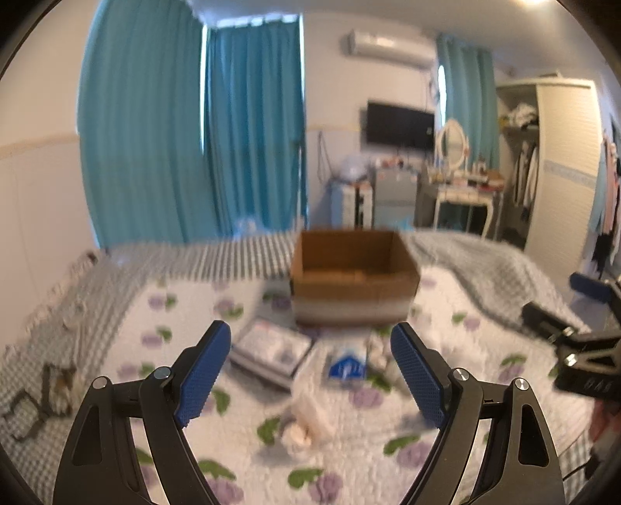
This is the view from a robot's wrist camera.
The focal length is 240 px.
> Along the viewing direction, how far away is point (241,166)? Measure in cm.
I'd estimate 211.4 cm.
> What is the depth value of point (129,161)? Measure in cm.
The camera is 89.3 cm from point (129,161).
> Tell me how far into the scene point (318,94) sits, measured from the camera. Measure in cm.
That's 183.4 cm.
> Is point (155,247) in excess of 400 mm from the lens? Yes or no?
yes
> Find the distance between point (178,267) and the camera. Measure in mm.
609 mm from the camera.
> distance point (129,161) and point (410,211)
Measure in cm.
About 208.8 cm.
